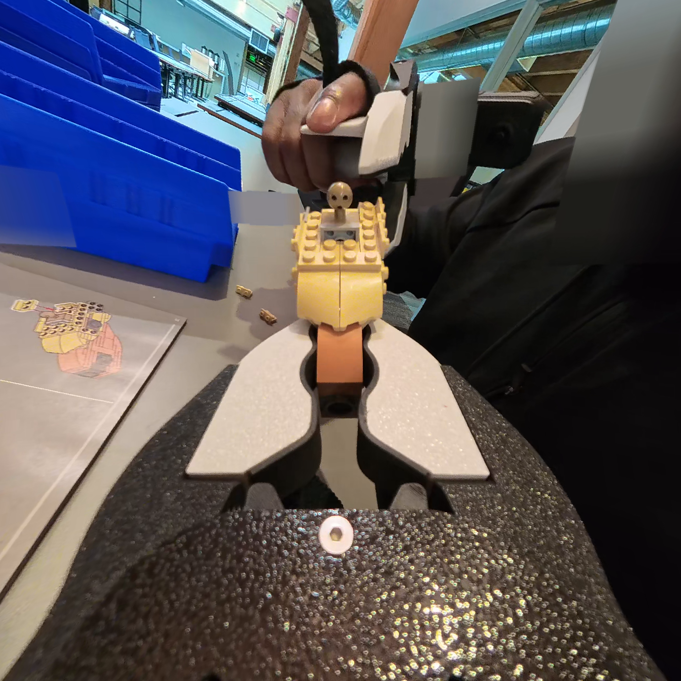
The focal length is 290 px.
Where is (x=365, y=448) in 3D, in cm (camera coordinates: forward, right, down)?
(7.1, 0.6, 2.7)

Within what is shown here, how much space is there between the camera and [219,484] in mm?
61

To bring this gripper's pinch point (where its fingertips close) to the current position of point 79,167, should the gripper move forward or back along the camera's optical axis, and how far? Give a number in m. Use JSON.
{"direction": "forward", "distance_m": 0.064}

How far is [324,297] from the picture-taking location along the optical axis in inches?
4.08

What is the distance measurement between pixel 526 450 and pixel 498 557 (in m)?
0.030

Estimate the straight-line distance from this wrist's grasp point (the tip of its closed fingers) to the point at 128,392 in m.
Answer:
0.135

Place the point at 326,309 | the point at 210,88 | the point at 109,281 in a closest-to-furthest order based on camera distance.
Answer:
the point at 326,309, the point at 109,281, the point at 210,88

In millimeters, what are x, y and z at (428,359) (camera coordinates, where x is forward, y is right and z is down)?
(97, 30, 6)

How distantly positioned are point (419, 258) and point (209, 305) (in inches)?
11.46

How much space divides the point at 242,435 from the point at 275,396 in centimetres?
1.5

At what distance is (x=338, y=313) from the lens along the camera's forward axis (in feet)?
0.334

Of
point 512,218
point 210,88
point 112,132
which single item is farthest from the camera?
point 210,88

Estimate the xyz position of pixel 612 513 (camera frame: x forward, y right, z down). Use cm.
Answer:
(18.5, 17.6, 11.2)

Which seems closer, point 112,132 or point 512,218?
point 512,218

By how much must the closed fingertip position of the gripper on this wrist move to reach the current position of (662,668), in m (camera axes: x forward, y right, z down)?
(0.017, 0.181, 0.195)

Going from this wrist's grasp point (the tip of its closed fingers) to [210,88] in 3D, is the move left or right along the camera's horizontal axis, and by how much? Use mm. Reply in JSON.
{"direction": "left", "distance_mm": 2262}

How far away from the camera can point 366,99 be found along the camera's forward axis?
15.9 centimetres

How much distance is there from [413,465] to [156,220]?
0.278 m

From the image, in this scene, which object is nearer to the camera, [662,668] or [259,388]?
[259,388]

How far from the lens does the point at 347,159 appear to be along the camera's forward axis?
0.643ft

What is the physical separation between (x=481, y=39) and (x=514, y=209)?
4830 millimetres

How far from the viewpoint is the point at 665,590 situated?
0.162 m

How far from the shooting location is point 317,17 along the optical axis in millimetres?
129

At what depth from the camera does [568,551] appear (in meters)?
0.051

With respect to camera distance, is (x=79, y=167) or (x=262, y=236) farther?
(x=262, y=236)

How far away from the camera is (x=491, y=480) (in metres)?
0.062

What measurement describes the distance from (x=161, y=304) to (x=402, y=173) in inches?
8.75
